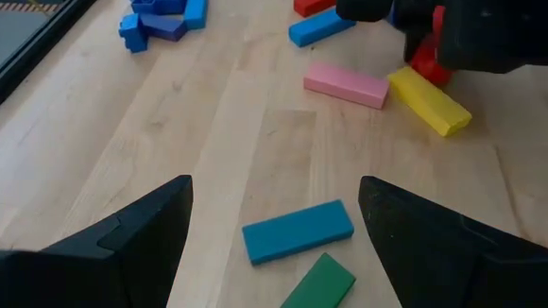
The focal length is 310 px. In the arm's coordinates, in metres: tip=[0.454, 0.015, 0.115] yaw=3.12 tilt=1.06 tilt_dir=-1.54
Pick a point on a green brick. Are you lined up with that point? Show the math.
Green brick: at (318, 282)
Going straight down, the gripper lands at: (282, 286)
Offset right in the image ≈ 0.022 m
Offset up in the image ≈ -0.003 m
Image right, in the arm's axes = (cos(yaw), sin(yaw)) = (cos(3.12), sin(3.12)) = (-1.000, 0.022)
Image up, in the arm's axes = (-sin(yaw), cos(yaw)) = (-0.022, -1.000)
Move = offset right × image right + offset up × image up = 0.022 × (-1.000, 0.022) + (-0.003) × (-0.022, -1.000) = (-0.022, 0.003) m
Goal = tip + move = (0.454, 0.015) + (-0.022, 0.003) = (0.432, 0.018) m
Length of the move = √((-0.022)² + 0.003²) = 0.022 m
Lined up (within 0.02 m)? 0.022 ≥ 0.02, so no
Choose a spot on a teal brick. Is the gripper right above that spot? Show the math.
Teal brick: at (298, 231)
Going straight down, the gripper lands at: (282, 286)
Offset right in the image ≈ 0.012 m
Offset up in the image ≈ 0.030 m
Image right, in the arm's axes = (cos(yaw), sin(yaw)) = (cos(3.12), sin(3.12)) = (-1.000, 0.022)
Image up, in the arm's axes = (-sin(yaw), cos(yaw)) = (-0.022, -1.000)
Move = offset right × image right + offset up × image up = 0.012 × (-1.000, 0.022) + 0.030 × (-0.022, -1.000) = (-0.013, -0.030) m
Goal = tip + move = (0.454, 0.015) + (-0.013, -0.030) = (0.441, -0.015) m
Length of the move = √((-0.013)² + (-0.030)²) = 0.033 m
Lined up (within 0.02 m)? 0.033 ≥ 0.02, so no
